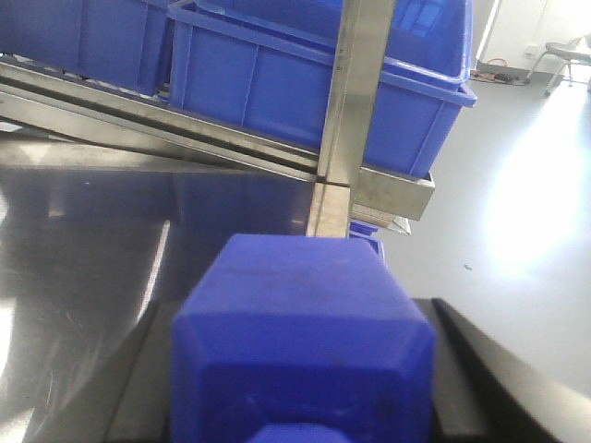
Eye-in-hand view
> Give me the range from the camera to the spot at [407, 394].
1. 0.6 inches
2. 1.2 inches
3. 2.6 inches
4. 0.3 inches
3
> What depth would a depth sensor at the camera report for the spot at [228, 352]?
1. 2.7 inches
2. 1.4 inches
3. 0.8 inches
1
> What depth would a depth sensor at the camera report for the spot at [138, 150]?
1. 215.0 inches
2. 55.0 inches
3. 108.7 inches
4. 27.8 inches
4
